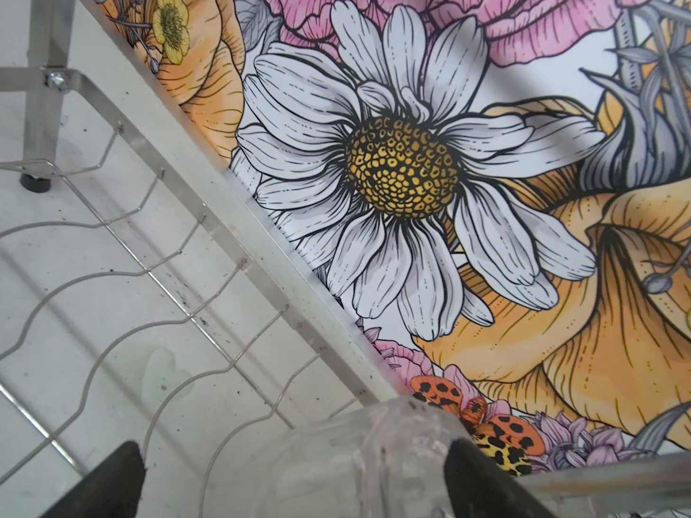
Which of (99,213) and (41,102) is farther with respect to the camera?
(99,213)

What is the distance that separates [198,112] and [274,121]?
107 mm

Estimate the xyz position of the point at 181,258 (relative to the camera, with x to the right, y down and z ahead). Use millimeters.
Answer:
(-132, 0, 237)

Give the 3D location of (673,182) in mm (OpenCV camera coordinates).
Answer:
(212, -47, 253)

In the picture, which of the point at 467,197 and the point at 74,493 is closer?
the point at 74,493

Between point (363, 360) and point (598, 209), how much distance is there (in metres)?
0.220

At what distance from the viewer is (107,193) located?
0.721 ft

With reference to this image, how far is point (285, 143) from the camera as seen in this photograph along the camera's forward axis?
337 millimetres

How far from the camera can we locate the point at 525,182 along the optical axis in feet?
0.914

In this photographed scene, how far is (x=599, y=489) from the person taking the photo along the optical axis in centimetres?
14.5

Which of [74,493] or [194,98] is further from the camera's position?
[194,98]

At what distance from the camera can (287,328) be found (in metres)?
0.279

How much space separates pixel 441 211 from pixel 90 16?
408 mm

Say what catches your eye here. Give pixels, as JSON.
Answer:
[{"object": "clear glass", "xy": [361, 471]}]

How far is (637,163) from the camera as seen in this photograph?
255mm

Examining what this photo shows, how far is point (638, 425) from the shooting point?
0.314 metres

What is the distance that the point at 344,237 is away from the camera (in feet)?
1.148

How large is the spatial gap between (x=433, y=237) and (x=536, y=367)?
149 mm
